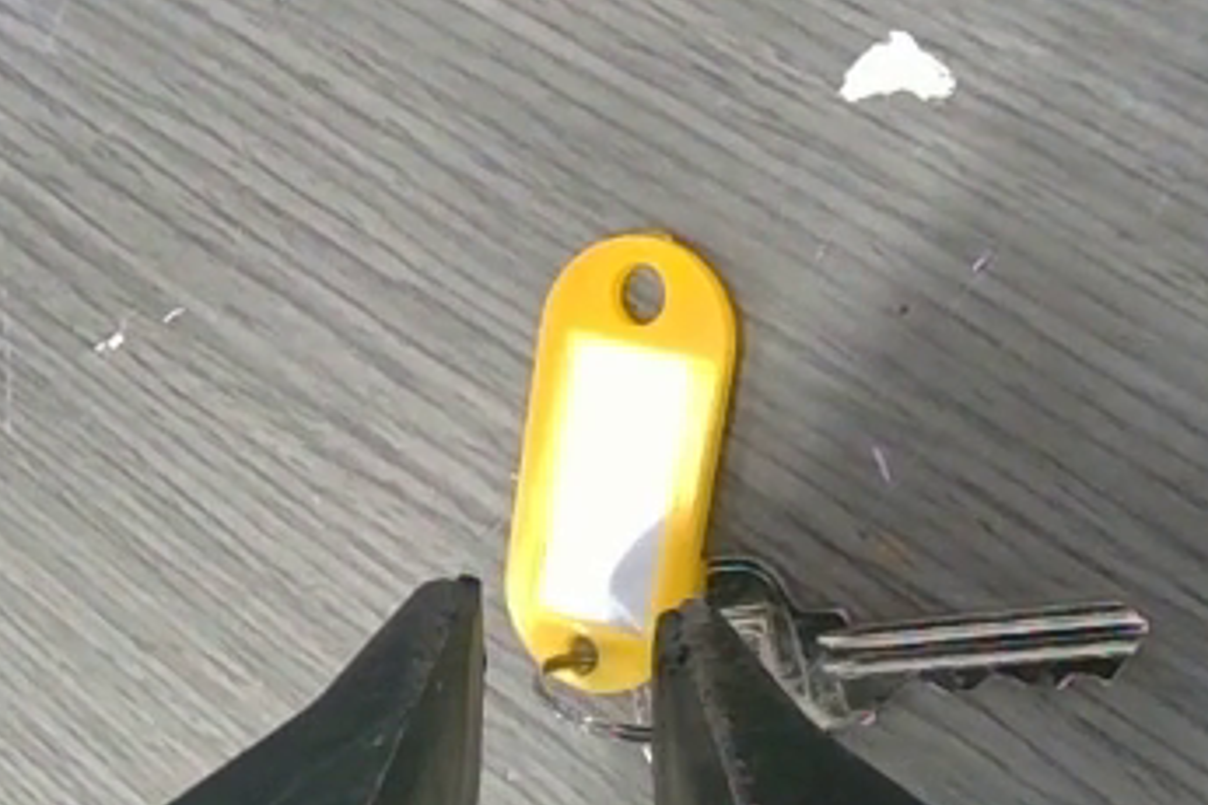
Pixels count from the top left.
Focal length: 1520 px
Of the yellow-tagged key near [635, 334] and the brass key near [842, 659], how many sit further right in the photo than the brass key near [842, 659]: none or one?
Answer: none
To carry the yellow-tagged key near [635, 334] over to the brass key near [842, 659], should the arm head toward the right side of the frame?
Answer: yes
